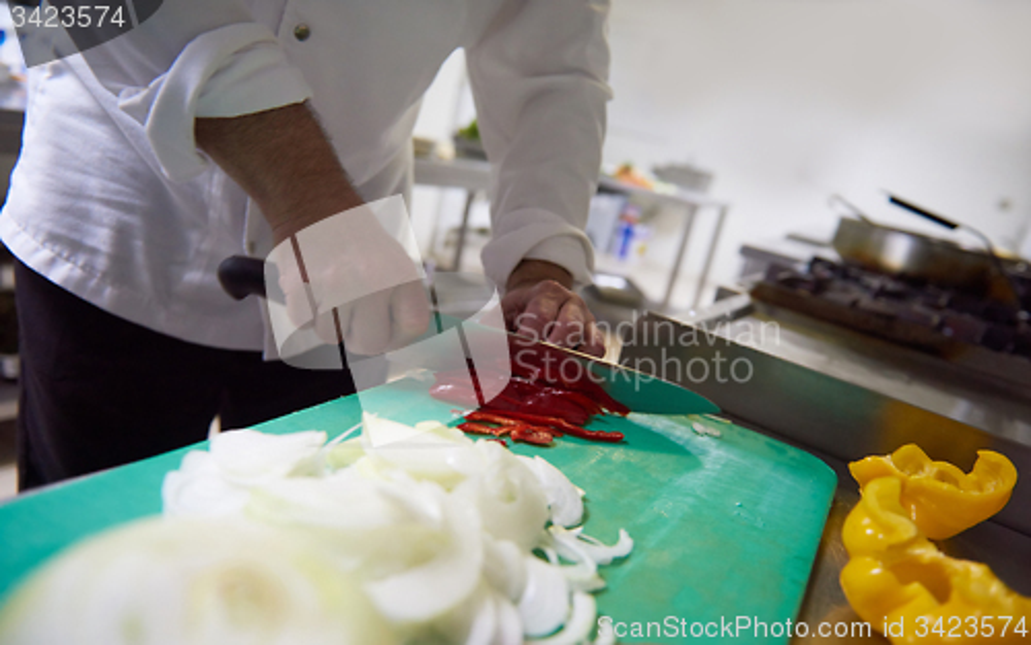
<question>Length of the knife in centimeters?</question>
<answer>35.6 cm.</answer>
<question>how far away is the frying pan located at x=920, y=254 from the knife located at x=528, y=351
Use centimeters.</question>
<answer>71.7 cm.</answer>
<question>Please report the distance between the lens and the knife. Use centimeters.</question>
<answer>56.4 cm.</answer>
